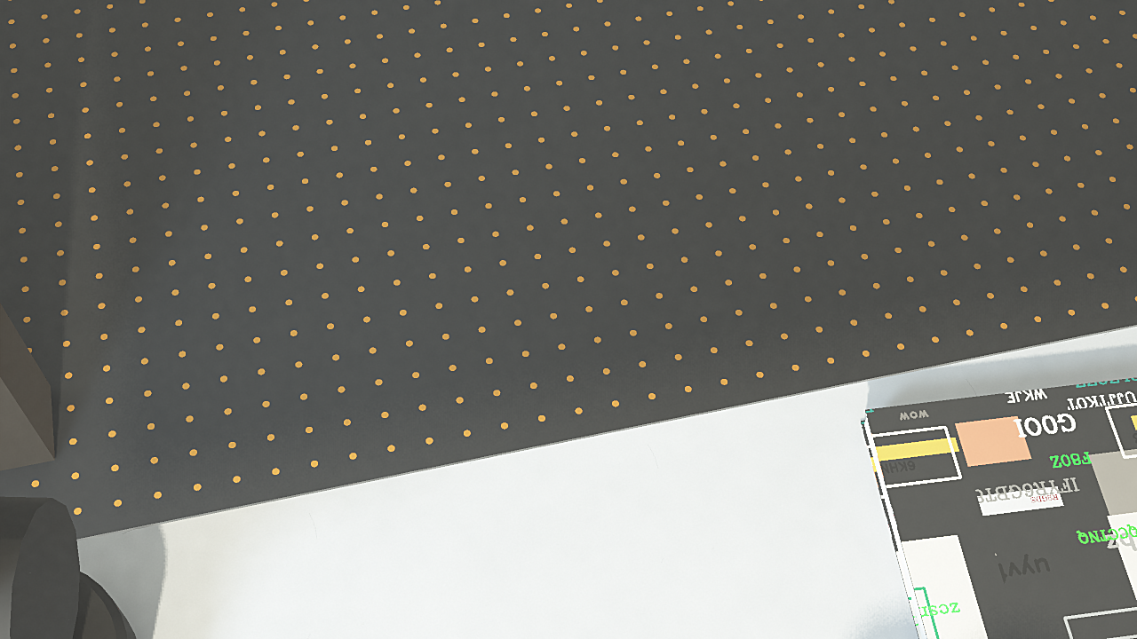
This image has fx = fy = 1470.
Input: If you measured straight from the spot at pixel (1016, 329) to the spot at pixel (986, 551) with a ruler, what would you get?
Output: 1.10 m
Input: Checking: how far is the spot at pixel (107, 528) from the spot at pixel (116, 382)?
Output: 0.18 m
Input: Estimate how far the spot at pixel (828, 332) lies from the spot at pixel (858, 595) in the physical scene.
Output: 1.05 m
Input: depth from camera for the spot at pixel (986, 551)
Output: 0.73 m
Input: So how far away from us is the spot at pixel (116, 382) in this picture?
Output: 1.72 m
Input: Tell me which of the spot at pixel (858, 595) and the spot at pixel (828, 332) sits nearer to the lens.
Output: The spot at pixel (858, 595)
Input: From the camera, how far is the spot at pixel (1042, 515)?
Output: 0.74 m
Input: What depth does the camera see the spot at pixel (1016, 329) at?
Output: 1.77 m
